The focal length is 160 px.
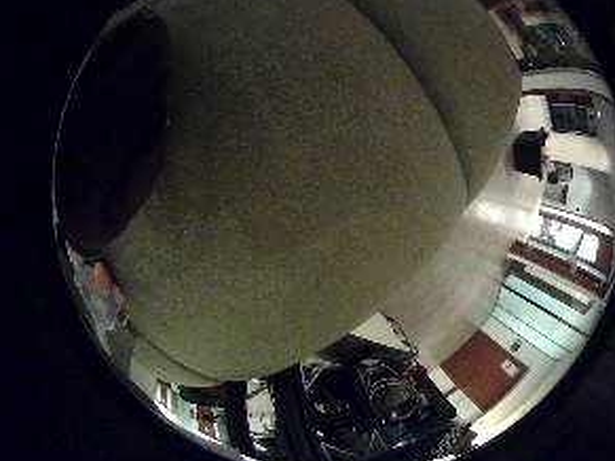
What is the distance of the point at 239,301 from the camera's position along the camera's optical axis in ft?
0.426

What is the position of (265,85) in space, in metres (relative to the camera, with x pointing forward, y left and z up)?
(0.072, 0.031, 0.085)

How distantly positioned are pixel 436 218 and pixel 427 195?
1.24 inches

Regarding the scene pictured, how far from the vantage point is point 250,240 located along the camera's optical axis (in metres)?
0.109

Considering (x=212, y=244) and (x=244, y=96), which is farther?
(x=212, y=244)

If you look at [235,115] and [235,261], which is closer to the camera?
[235,115]

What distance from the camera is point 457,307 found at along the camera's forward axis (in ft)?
3.662

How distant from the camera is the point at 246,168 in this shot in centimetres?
9.1

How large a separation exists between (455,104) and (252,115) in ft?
0.611

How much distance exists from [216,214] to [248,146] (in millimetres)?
48

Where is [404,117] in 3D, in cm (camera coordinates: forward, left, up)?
(8.4, -7.1, 8.3)

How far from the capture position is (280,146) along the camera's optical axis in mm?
88

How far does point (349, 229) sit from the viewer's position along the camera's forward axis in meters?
0.114

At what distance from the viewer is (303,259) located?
11.9 centimetres

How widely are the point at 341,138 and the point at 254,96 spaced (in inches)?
2.45

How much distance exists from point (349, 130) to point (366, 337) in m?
0.496

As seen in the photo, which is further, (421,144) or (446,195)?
(446,195)

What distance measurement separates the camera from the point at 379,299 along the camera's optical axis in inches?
6.07

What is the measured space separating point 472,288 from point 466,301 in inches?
6.10

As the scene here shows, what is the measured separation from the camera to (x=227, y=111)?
0.076m

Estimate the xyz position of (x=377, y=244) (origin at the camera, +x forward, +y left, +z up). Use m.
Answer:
(0.123, -0.056, -0.013)
